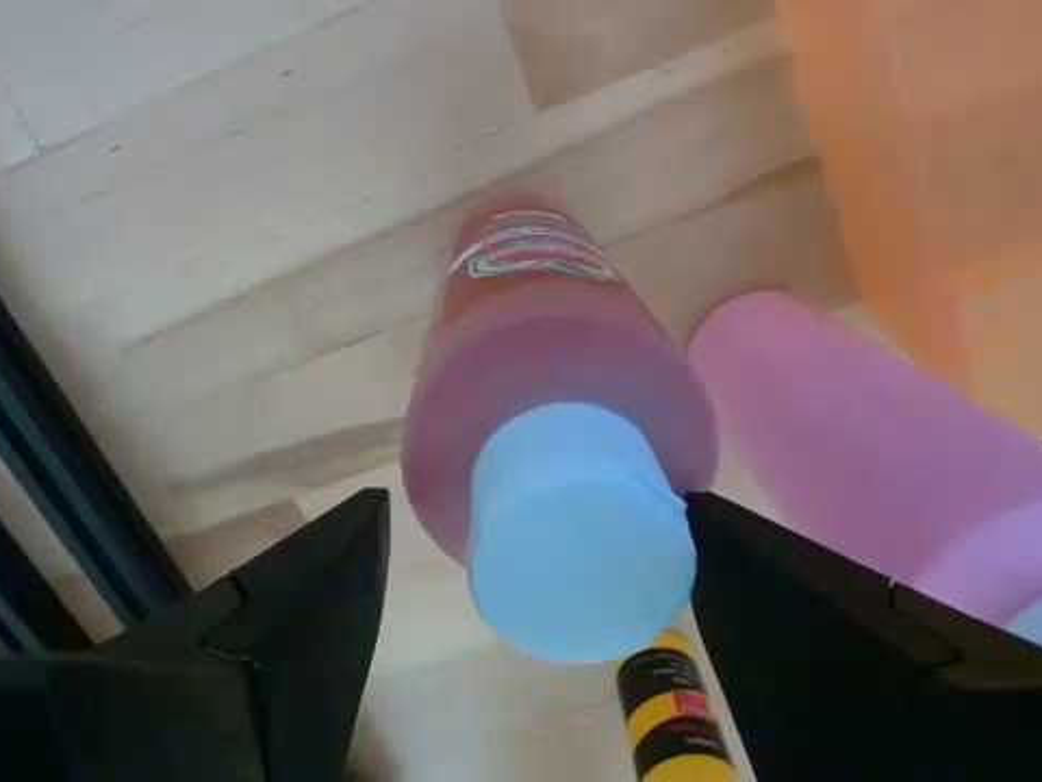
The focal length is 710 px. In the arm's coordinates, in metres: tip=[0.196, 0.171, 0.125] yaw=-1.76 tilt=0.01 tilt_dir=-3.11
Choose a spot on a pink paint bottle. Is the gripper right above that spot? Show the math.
Pink paint bottle: pixel (561, 444)
Where the gripper would land: (533, 520)
Offset right in the picture ≈ 0.003 m
Offset up in the picture ≈ 0.015 m
Picture right, in the arm's axes = (cos(yaw), sin(yaw)) = (cos(-1.76), sin(-1.76)) = (-0.188, -0.982)
Picture up, in the arm's axes = (-sin(yaw), cos(yaw)) = (0.982, -0.188)
Move = offset right × picture right + offset up × picture up = 0.003 × (-0.188, -0.982) + 0.015 × (0.982, -0.188) = (0.014, -0.006) m
New position = tip + move = (0.196, 0.171) + (0.014, -0.006) = (0.210, 0.165) m
Distance to move = √(0.014² + (-0.006)²) = 0.015 m
Lined up (within 0.02 m)? 0.015 < 0.02, so yes
